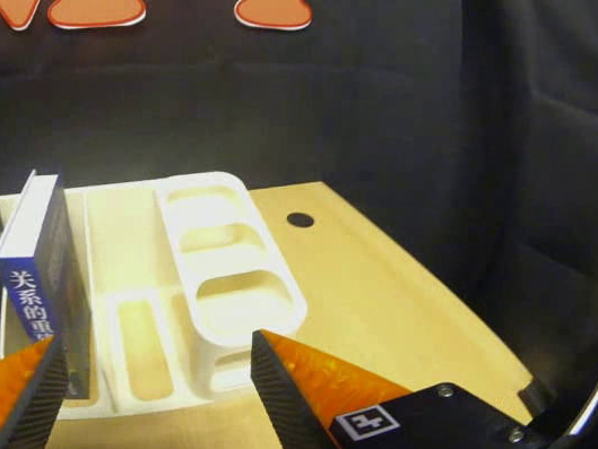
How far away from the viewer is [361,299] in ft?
1.79

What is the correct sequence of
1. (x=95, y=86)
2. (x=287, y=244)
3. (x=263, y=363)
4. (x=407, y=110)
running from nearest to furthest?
(x=263, y=363) → (x=95, y=86) → (x=287, y=244) → (x=407, y=110)

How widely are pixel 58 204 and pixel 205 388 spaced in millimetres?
254

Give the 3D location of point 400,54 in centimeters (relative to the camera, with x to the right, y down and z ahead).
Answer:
(26.2, -39.2, 70.7)

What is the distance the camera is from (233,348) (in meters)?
0.28

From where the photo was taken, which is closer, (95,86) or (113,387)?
(113,387)

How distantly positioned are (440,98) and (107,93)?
79.2cm

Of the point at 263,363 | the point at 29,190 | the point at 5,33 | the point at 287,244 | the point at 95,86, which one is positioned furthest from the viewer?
the point at 287,244

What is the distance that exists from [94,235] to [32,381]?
34.3 cm

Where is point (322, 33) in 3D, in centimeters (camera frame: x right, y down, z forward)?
(7.7, -38.4, 59.4)

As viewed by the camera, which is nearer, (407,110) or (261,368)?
(261,368)

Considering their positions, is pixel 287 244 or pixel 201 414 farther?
pixel 287 244

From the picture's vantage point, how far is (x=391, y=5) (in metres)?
0.62

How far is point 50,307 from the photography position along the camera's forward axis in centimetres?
21.5

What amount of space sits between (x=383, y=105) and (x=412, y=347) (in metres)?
0.56

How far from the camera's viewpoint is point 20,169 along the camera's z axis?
0.48m

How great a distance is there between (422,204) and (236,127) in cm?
64.0

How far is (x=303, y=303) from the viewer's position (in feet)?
1.06

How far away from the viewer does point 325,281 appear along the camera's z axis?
1.878 feet

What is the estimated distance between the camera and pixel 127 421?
11.51 inches

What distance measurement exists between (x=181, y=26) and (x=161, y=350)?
0.52m

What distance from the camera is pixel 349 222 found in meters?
0.74

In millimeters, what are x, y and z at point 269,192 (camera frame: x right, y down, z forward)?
(-64, -77, 793)
